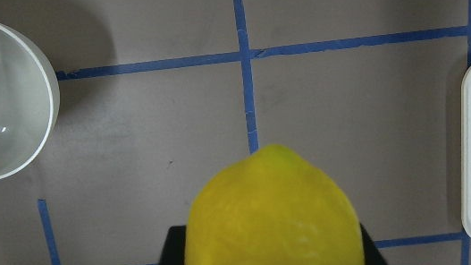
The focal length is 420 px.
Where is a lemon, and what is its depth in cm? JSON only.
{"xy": [273, 239], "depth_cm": 12.2}
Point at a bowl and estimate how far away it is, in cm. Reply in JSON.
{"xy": [2, 86], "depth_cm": 43.2}
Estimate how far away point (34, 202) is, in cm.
47.2
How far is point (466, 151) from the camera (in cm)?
45.5
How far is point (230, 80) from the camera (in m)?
0.439
